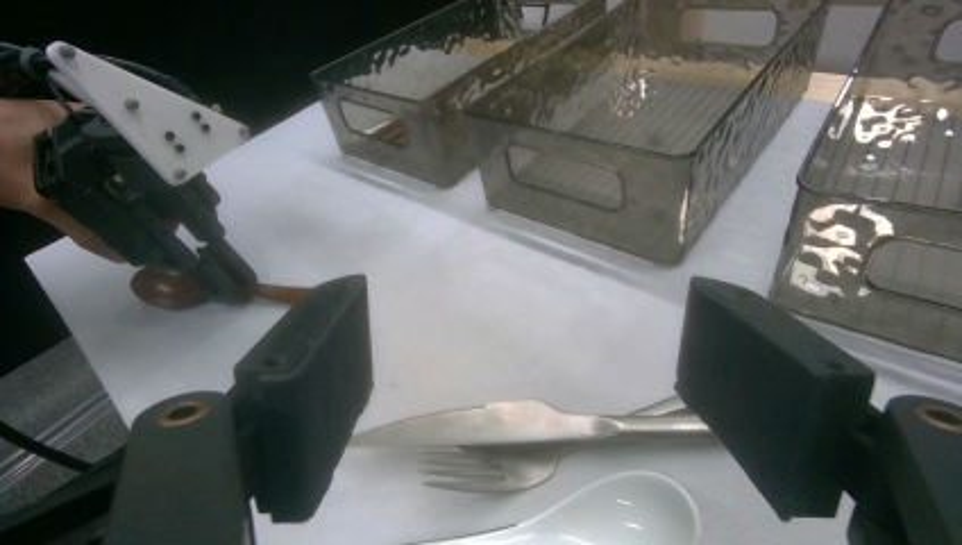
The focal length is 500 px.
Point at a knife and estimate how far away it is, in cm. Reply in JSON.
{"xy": [507, 423], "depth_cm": 22.3}
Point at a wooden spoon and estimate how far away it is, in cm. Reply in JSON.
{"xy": [169, 289], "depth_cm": 33.8}
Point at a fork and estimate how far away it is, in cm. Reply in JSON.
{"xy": [488, 468], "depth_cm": 22.1}
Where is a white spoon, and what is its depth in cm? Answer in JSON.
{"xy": [631, 509], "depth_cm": 19.0}
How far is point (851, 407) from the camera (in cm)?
6.6
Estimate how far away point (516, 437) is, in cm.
21.9
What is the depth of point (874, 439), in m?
0.06
